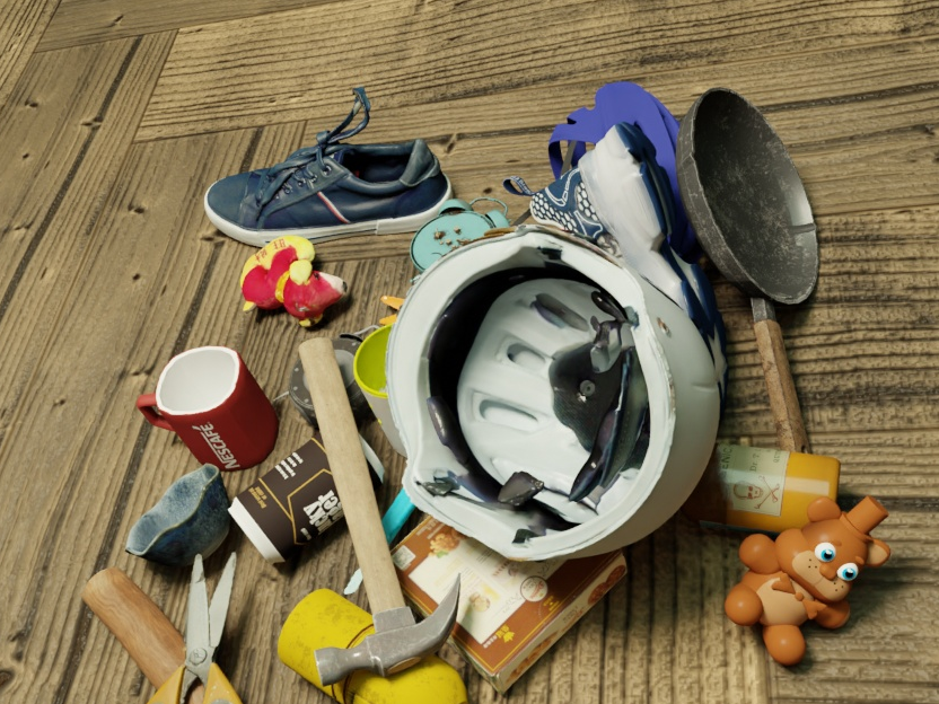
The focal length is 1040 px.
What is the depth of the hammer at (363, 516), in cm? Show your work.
Edge pixels: (320, 336), (337, 683)
Actual size parallel to the image plane ~ 28.5 cm
Size in the image = sqrt((337 - 320)**2 + (683 - 336)**2) = 347 px
Distance = focal length * actual size / size in the image = 1040 * 28.5 / 347 = 85.4 cm
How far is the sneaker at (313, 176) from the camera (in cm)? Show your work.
Edge pixels: (256, 246), (419, 140)
Actual size parallel to the image plane ~ 21.4 cm
Size in the image = sqrt((419 - 256)**2 + (246 - 140)**2) = 194 px
Distance = focal length * actual size / size in the image = 1040 * 21.4 / 194 = 114.7 cm
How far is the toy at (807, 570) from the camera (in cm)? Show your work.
Edge pixels: (869, 496), (749, 626)
Actual size parallel to the image plane ~ 12.6 cm
Size in the image = sqrt((869 - 749)**2 + (626 - 496)**2) = 177 px
Distance = focal length * actual size / size in the image = 1040 * 12.6 / 177 = 74.0 cm
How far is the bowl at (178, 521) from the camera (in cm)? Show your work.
Edge pixels: (217, 468), (134, 555)
Actual size parallel to the image plane ~ 10.8 cm
Size in the image = sqrt((217 - 134)**2 + (555 - 468)**2) = 120 px
Distance = focal length * actual size / size in the image = 1040 * 10.8 / 120 = 93.6 cm
